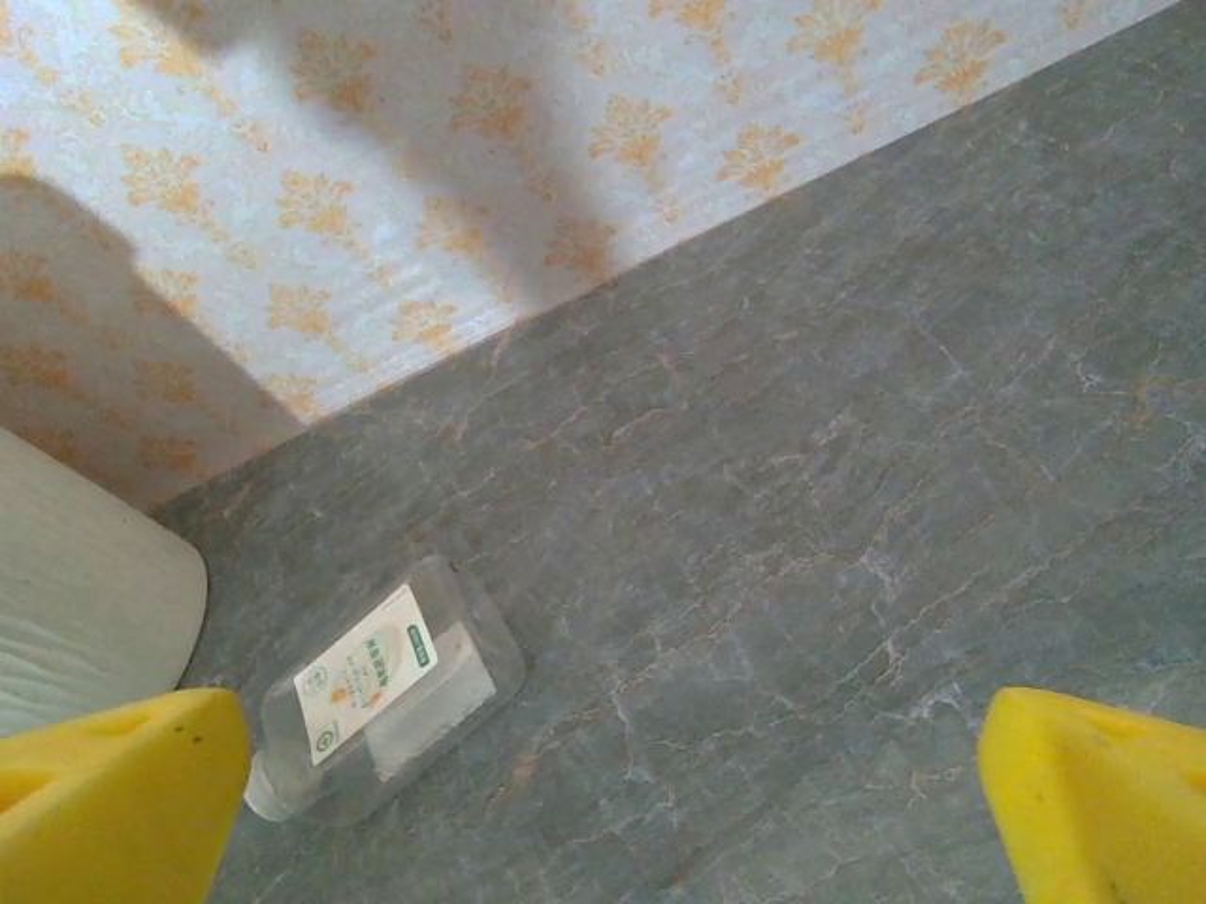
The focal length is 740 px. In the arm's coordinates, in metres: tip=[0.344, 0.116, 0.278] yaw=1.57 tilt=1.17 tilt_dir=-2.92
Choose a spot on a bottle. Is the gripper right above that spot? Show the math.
Bottle: at (387, 695)
Spot straight below the gripper: below the image
Gap right in the image ≈ -0.235 m
Gap up in the image ≈ 0.102 m
Image right, in the arm's axes = (cos(yaw), sin(yaw)) = (cos(1.57), sin(1.57)) = (0.001, 1.000)
Image up, in the arm's axes = (-sin(yaw), cos(yaw)) = (-1.000, 0.001)
Move = gap right × image right + gap up × image up = -0.235 × (0.001, 1.000) + 0.102 × (-1.000, 0.001) = (-0.102, -0.235) m
Goal = tip + move = (0.344, 0.116) + (-0.102, -0.235) = (0.242, -0.119) m
Distance to move = √((-0.102)² + (-0.235)²) = 0.256 m
Lined up (within 0.02 m)? 0.256 ≥ 0.02, so no
